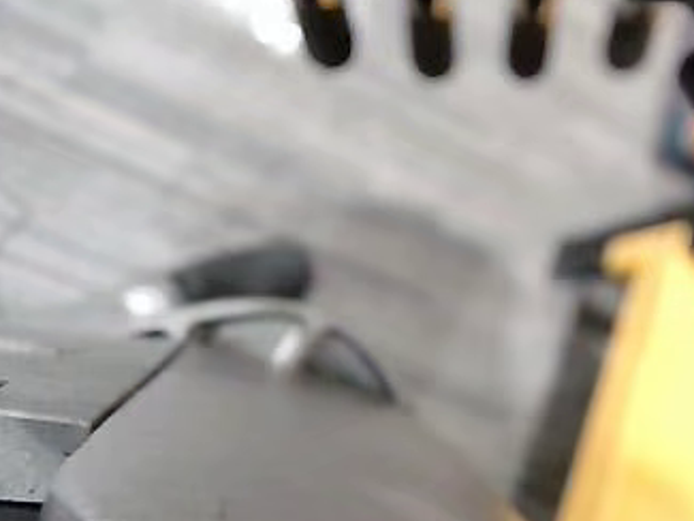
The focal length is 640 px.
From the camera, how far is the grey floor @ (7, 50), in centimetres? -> 57.4 centimetres
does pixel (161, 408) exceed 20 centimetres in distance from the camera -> no
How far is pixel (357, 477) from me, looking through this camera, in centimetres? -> 12.5 centimetres
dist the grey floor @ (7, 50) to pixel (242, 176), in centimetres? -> 21.2 centimetres
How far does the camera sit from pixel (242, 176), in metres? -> 0.596 metres
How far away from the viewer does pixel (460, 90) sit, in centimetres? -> 63.6 centimetres
